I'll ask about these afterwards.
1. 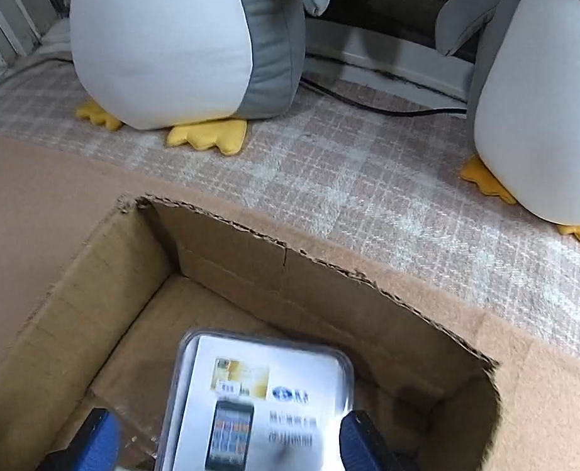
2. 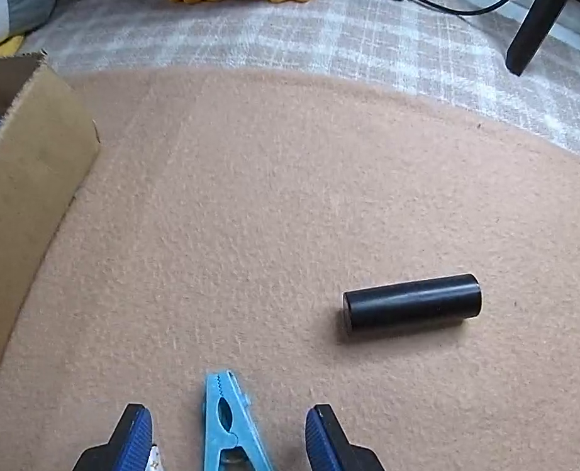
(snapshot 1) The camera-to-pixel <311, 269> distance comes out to 5.5in.
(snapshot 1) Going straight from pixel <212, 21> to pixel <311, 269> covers 6.3in.
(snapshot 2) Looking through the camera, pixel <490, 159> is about 6.9in away.
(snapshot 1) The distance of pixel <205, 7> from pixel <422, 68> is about 7.0in.
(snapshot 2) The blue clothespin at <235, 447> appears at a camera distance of 4.6in.
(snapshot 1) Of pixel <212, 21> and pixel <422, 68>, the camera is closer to pixel <212, 21>.
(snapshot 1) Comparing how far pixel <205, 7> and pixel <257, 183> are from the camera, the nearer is pixel <205, 7>.
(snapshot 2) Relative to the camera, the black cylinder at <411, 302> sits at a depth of 5.2in.
